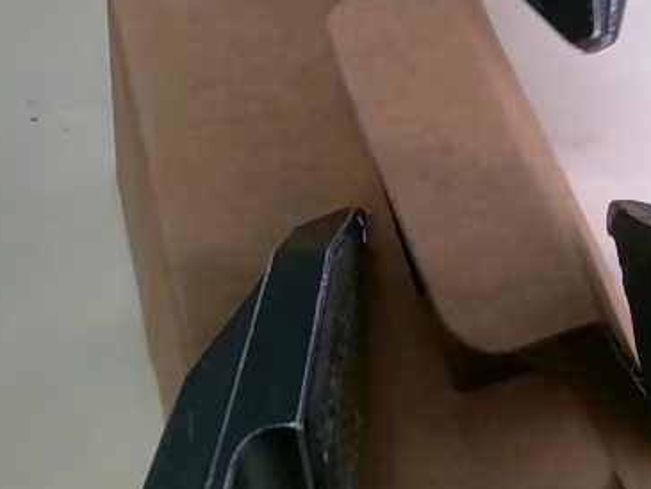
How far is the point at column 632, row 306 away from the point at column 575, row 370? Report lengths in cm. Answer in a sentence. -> The straight-line distance between the point at column 632, row 306 and the point at column 575, row 370 is 1 centimetre.
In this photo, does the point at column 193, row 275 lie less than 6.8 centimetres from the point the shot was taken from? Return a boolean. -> false
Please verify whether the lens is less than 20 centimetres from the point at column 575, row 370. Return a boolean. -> true
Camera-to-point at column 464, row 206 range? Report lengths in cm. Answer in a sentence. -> The point at column 464, row 206 is at a depth of 10 centimetres.
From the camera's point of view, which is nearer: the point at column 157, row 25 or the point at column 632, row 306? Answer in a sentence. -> In the depth comparison of the point at column 157, row 25 and the point at column 632, row 306, the closer one is the point at column 632, row 306.
